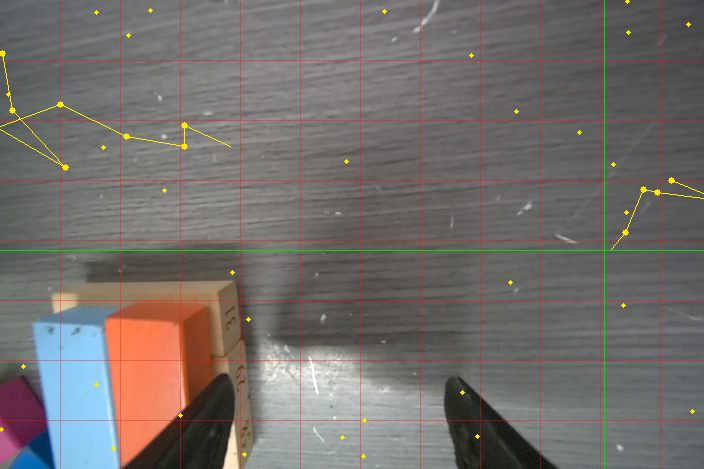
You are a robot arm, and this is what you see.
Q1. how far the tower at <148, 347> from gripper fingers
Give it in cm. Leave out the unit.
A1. 6.8

